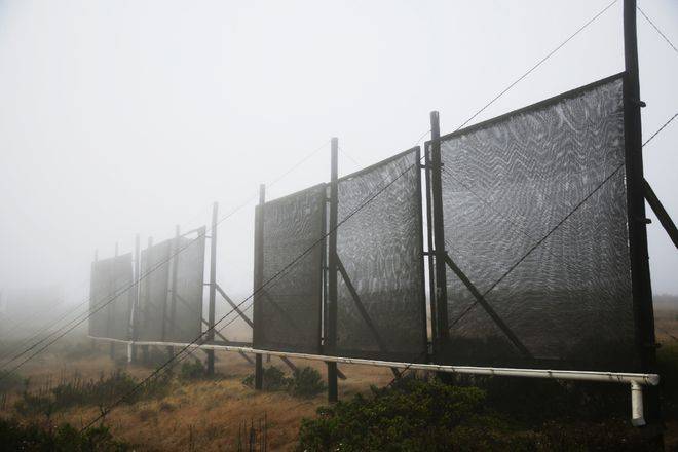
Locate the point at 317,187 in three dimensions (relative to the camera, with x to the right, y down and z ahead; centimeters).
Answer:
(-44, -81, 870)

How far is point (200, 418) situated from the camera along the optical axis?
812 cm

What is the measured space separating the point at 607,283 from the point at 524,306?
0.97m

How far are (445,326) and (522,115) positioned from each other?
294 cm

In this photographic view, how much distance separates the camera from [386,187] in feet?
22.6

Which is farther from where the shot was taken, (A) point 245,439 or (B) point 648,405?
(A) point 245,439

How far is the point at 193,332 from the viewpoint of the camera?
13812mm

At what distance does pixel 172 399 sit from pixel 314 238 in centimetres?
578

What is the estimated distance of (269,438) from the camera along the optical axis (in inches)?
253

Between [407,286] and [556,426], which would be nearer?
[556,426]

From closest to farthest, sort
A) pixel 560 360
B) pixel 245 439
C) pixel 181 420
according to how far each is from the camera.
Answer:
pixel 560 360 < pixel 245 439 < pixel 181 420

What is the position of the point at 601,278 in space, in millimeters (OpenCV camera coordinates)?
(2745, 553, 4332)

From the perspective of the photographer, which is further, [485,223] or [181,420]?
[181,420]

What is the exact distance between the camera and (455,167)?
232 inches

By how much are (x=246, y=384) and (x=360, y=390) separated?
11.0 feet

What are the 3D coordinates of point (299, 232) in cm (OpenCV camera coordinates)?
(-87, 15, 914)

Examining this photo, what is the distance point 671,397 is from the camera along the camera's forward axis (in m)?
5.55

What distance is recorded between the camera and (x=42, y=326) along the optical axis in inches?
2093

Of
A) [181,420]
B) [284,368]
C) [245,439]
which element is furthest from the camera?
[284,368]

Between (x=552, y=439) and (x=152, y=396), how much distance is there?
9970 millimetres

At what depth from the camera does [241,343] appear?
1168 centimetres

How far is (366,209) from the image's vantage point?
24.3 ft

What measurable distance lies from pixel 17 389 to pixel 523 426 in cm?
1582
